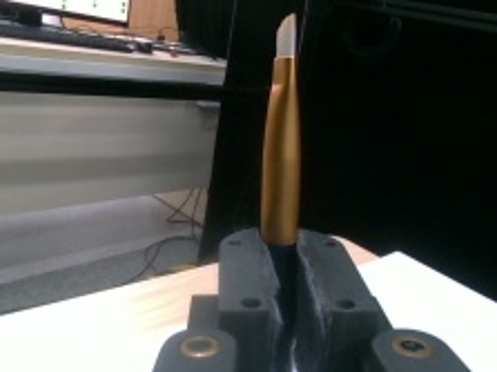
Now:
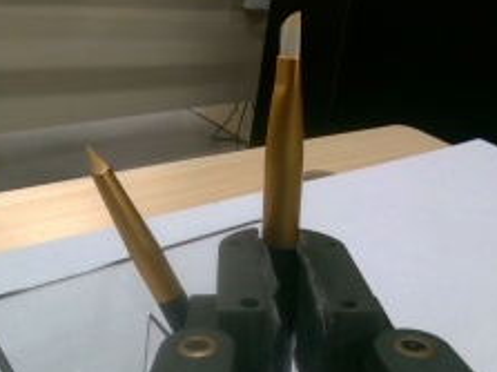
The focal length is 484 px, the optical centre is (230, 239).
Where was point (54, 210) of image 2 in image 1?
[9, 343]
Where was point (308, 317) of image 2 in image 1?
on the gripper
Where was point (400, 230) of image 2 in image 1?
hidden
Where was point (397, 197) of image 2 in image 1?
hidden
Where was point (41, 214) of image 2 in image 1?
out of view
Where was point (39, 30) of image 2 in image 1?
[1, 126]
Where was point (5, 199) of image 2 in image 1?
out of view
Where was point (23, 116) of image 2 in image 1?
out of view
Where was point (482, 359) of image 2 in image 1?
out of view
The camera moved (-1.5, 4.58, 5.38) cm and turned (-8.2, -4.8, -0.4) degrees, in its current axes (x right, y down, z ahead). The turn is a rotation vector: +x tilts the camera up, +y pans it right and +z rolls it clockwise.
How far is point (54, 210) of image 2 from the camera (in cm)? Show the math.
Same point in image 1: (9, 343)
Lens distortion: small
With the camera's turn undone = (9, 343) rotated by (8.2, 4.8, 0.4) degrees = (60, 269)
Shift in y = 269 - 210 = 59 px
Pixels from centre = 269 - 239 = 30 px
Depth = (focal length * move down - pixels from centre * move ahead) / shift = (484 * 4.58 - 30 * 5.38) / 59 = (2216.72 - 161.4) / 59 = 2055.32 / 59 = 34.8 cm
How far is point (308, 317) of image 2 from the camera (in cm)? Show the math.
Same point in image 1: it moves with the camera, so can't triangulate
Depth by eye: about 9.0 cm
